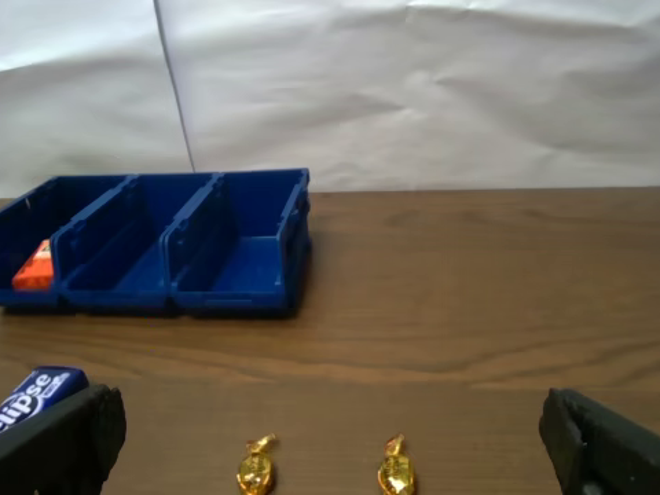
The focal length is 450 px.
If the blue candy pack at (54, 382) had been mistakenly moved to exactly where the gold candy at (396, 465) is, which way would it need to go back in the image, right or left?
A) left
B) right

A) left

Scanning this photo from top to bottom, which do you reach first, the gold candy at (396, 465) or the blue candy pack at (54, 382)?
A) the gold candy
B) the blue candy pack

B) the blue candy pack

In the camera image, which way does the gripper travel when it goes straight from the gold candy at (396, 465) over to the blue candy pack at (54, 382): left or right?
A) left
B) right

A) left

